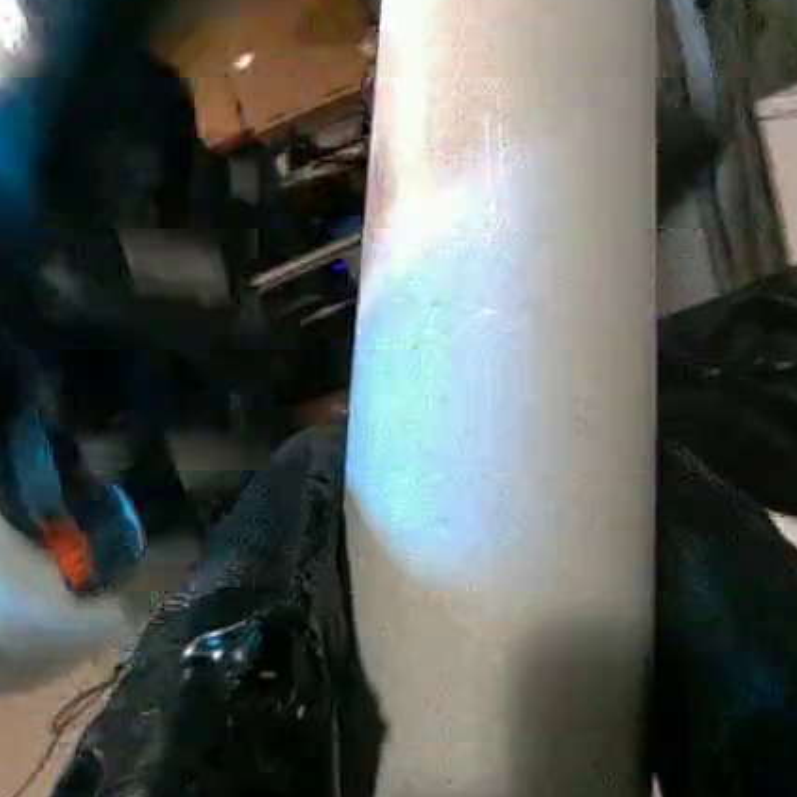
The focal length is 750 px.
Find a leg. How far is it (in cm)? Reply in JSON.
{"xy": [508, 390], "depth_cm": 8.3}
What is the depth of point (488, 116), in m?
0.088
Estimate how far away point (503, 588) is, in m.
0.078
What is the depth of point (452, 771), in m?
0.075
